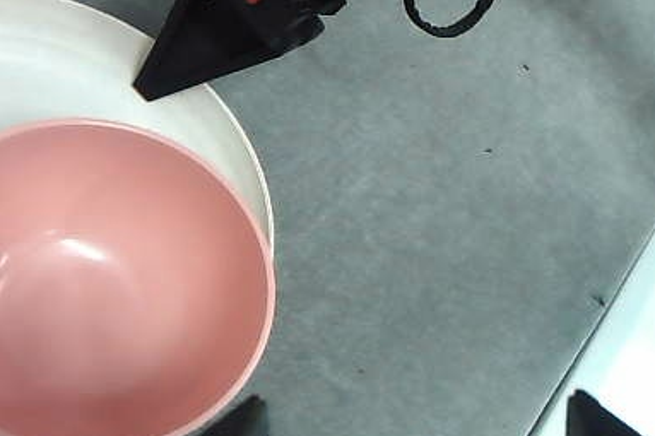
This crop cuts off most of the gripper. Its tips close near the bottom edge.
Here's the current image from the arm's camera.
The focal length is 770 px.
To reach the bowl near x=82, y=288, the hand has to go left.
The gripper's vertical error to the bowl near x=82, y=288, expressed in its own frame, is 6 centimetres down.
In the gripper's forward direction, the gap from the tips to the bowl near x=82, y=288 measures 17 centimetres.
